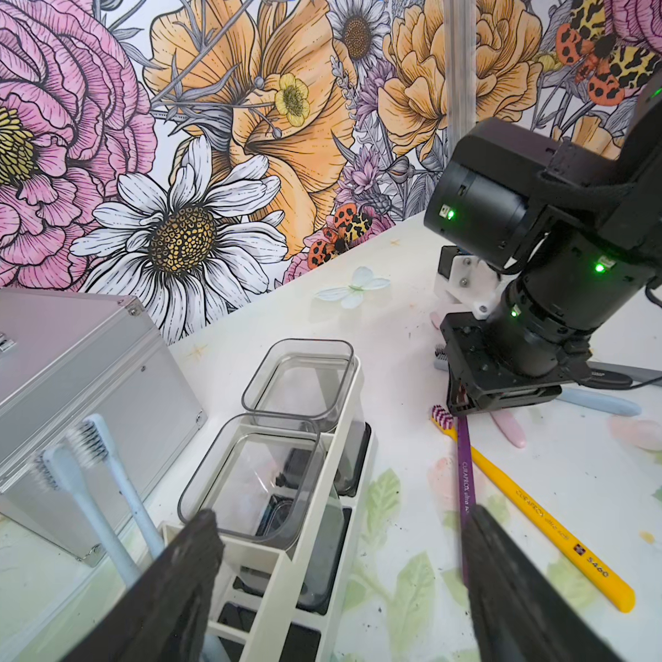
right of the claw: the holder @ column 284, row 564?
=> No.
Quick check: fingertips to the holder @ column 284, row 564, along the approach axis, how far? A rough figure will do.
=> 2 inches.
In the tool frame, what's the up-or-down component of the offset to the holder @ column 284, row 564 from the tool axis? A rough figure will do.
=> Down 4 inches.
